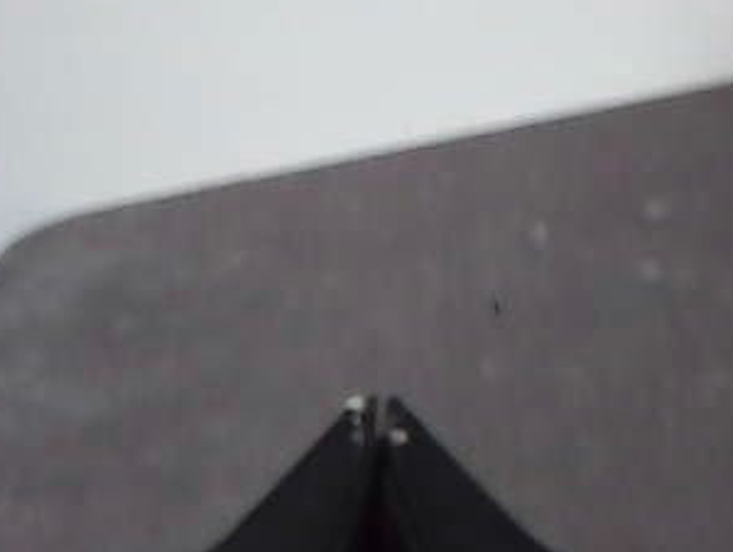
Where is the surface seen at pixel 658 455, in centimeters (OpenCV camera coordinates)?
(10.8, 6.6, 41.6)

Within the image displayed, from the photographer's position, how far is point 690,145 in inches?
26.65

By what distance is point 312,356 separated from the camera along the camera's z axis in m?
0.543

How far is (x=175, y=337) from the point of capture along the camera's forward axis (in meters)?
0.598

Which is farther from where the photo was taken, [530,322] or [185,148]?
[185,148]

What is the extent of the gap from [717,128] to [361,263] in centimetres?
24.6

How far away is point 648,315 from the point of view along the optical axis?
508mm

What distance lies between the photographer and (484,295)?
56.0 centimetres

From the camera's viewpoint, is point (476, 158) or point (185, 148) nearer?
point (476, 158)

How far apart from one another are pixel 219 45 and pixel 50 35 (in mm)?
116

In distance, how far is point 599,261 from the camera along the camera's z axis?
564 millimetres

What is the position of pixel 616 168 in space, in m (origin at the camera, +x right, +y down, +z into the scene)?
(0.152, -0.065, 0.670)

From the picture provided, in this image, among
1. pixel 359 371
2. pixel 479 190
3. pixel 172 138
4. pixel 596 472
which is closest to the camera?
pixel 596 472

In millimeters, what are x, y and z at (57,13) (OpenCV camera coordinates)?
(-212, -180, 757)

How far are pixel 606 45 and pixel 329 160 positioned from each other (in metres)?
0.210

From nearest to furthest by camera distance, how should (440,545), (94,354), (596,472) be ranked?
(440,545) → (596,472) → (94,354)

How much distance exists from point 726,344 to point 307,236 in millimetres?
289

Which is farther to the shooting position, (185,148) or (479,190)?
(185,148)

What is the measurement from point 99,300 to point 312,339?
17.3 cm

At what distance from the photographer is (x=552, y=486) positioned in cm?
41.1

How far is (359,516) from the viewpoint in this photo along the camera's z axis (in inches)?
4.37

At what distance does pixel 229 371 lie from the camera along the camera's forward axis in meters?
0.549

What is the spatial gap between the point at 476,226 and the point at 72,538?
29.0 centimetres
